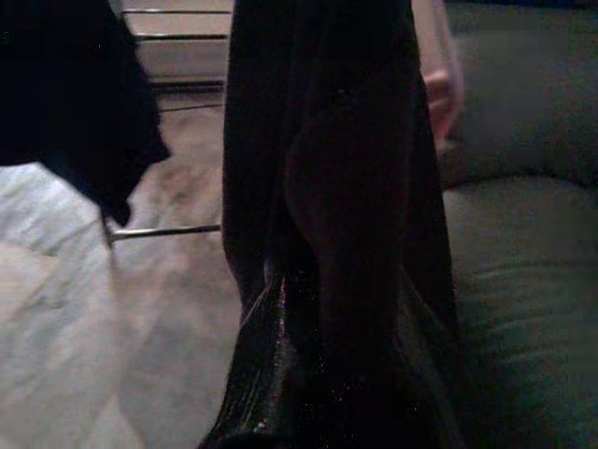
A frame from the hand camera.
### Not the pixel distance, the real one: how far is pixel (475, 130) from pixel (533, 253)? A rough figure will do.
17 centimeters

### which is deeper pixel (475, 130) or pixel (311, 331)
pixel (475, 130)

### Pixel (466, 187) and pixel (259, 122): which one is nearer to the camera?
pixel (259, 122)

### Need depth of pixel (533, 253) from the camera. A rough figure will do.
43 centimeters

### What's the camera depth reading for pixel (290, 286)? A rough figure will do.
7 centimeters

